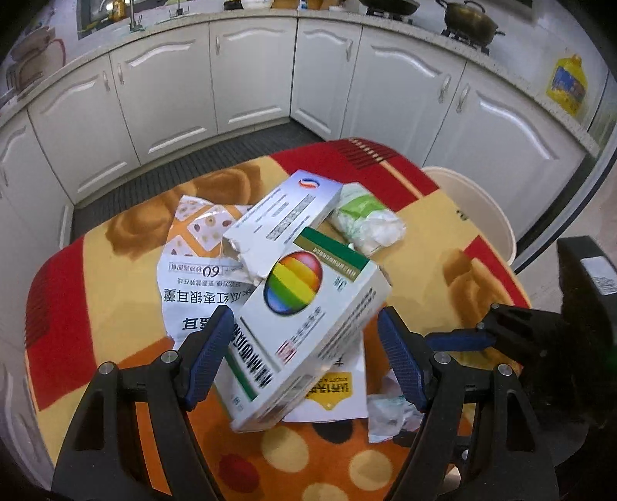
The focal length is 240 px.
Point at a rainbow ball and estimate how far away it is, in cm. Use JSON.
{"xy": [294, 280], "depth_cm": 11.6}
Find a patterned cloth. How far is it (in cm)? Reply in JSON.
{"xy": [309, 456], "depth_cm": 11.6}
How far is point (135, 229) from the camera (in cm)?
20.5
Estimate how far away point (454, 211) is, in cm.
26.2
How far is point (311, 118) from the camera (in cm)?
115.6
